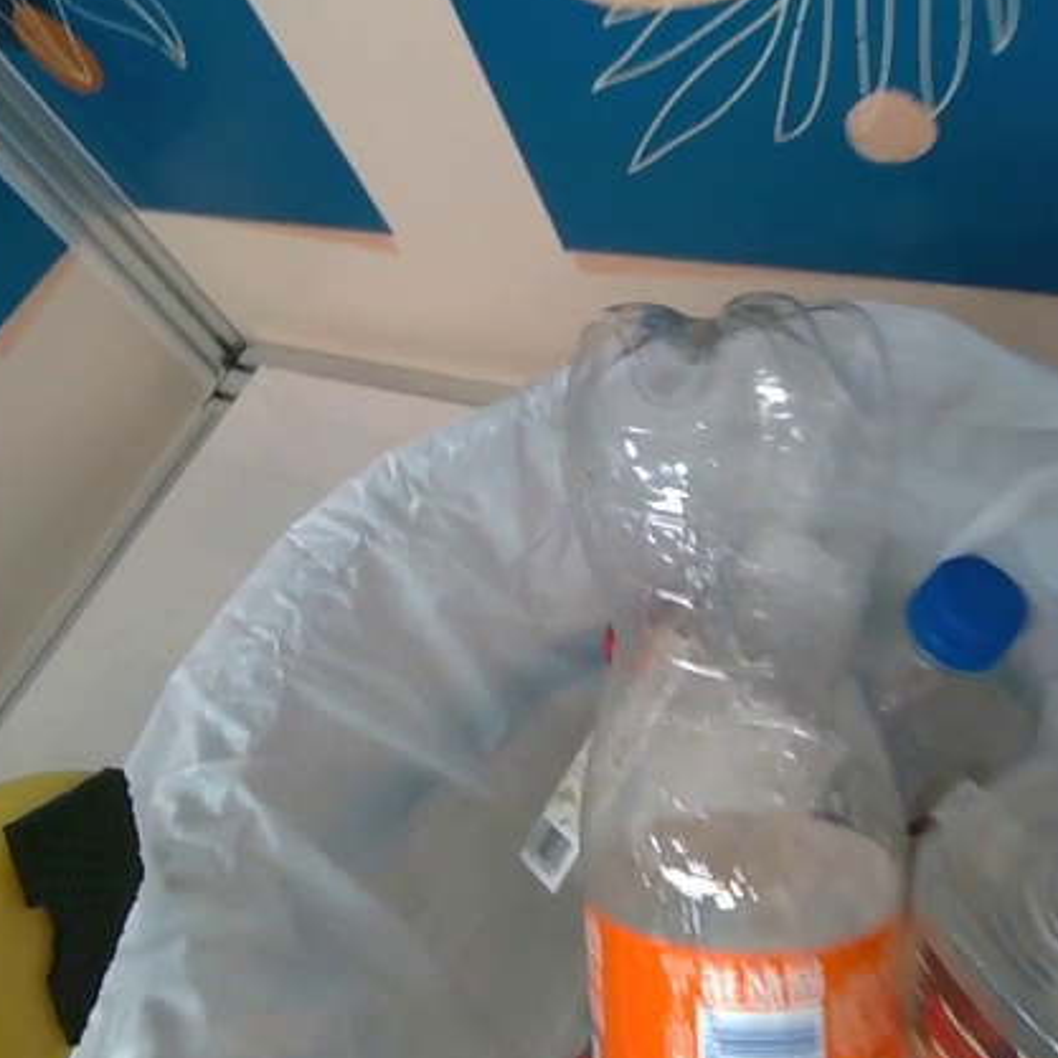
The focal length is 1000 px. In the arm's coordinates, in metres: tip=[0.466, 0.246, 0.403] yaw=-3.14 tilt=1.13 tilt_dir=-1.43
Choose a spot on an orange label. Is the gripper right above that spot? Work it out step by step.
Orange label: at (759, 995)
Where the gripper would land: (800, 1017)
Gap right in the image ≈ -0.007 m
Gap up in the image ≈ 0.004 m
Image right, in the arm's axes = (cos(yaw), sin(yaw)) = (cos(-3.14), sin(-3.14)) = (-1.000, -0.002)
Image up, in the arm's axes = (-sin(yaw), cos(yaw)) = (0.002, -1.000)
Move = gap right * image right + gap up * image up = -0.007 * (-1.000, -0.002) + 0.004 * (0.002, -1.000) = (0.007, -0.004) m
New position = tip + move = (0.466, 0.246) + (0.007, -0.004) = (0.473, 0.242) m
Length of the move = sqrt(0.007^2 + (-0.004)^2) = 0.008 m
Lined up (within 0.02 m)? 0.008 < 0.02, so yes
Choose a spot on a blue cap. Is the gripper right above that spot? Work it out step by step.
Blue cap: at (967, 615)
Where the gripper would land: (800, 1017)
Gap right in the image ≈ 0.052 m
Gap up in the image ≈ 0.113 m
Image right, in the arm's axes = (cos(yaw), sin(yaw)) = (cos(-3.14), sin(-3.14)) = (-1.000, -0.002)
Image up, in the arm's axes = (-sin(yaw), cos(yaw)) = (0.002, -1.000)
Move = gap right * image right + gap up * image up = 0.052 * (-1.000, -0.002) + 0.113 * (0.002, -1.000) = (-0.052, -0.113) m
New position = tip + move = (0.466, 0.246) + (-0.052, -0.113) = (0.414, 0.133) m
Length of the move = sqrt((-0.052)^2 + (-0.113)^2) = 0.124 m
Lined up (within 0.02 m)? 0.124 >= 0.02, so no
